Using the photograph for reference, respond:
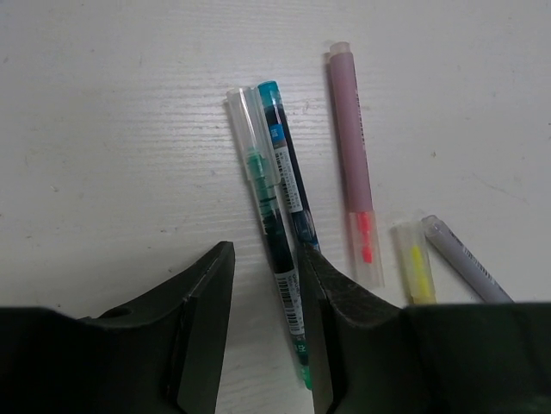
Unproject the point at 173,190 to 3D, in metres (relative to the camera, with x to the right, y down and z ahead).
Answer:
(-0.045, -0.009, 0.146)

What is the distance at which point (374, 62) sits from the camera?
0.172 meters

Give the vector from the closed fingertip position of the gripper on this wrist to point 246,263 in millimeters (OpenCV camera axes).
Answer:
(-8, 7, 5)

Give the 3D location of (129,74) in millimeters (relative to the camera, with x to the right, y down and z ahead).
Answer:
(-63, -58, 141)

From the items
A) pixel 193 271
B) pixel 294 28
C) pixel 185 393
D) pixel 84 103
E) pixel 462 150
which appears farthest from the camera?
pixel 462 150

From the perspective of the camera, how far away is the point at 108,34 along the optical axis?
0.139m

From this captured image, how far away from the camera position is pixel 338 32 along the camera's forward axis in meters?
0.167

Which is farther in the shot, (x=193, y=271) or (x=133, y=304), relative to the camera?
(x=193, y=271)

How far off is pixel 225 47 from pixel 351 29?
6.6cm

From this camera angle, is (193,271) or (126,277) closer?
(193,271)

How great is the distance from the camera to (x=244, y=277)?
154 mm

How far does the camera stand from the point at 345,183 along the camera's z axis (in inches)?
6.58

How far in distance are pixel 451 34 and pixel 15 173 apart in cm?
22.3

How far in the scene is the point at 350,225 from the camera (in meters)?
0.168

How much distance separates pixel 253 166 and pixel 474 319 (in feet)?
0.413

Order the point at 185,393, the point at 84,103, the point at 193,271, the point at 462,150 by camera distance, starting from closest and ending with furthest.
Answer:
1. the point at 185,393
2. the point at 193,271
3. the point at 84,103
4. the point at 462,150

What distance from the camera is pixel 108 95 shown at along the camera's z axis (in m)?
0.139

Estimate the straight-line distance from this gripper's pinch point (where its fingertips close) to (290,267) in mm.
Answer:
15

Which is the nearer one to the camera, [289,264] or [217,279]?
[217,279]

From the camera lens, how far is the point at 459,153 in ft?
0.610

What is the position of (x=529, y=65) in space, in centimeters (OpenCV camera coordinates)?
(15.1, -8.8, 20.0)

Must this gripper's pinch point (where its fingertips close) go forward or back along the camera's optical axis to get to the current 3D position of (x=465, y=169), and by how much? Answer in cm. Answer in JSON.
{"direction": "forward", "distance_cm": 3.8}

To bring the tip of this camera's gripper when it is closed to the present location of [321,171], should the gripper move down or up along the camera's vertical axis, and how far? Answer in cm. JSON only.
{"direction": "up", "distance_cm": 3.6}

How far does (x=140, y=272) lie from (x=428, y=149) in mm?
156

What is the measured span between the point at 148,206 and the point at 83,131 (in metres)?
0.040

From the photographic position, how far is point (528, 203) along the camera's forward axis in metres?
0.199

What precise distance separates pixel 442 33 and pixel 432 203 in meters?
0.094
